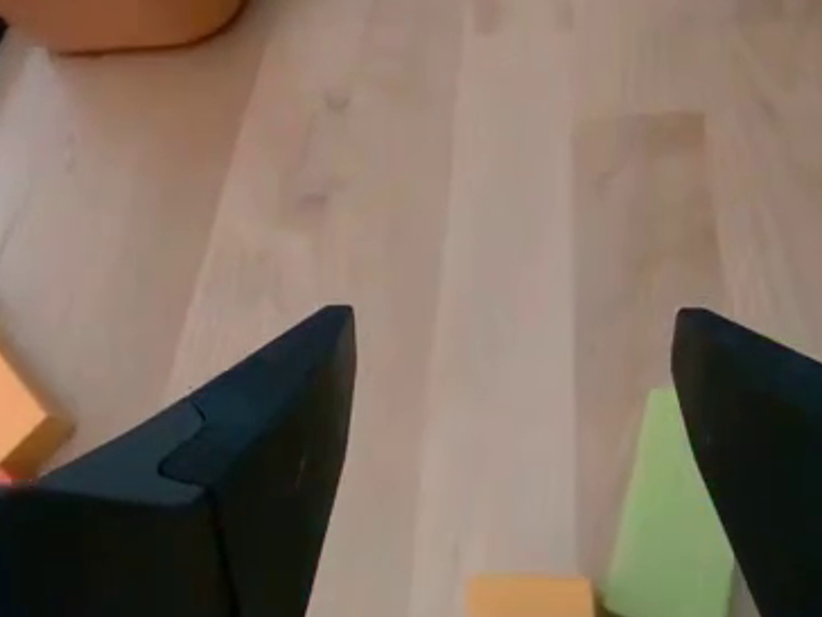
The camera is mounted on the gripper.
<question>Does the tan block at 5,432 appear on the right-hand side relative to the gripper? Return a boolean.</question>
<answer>False</answer>
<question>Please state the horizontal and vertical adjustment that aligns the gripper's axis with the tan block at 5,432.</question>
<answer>Left 15.6cm, down 9.0cm</answer>
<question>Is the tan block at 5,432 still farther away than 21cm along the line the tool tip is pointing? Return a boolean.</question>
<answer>False</answer>
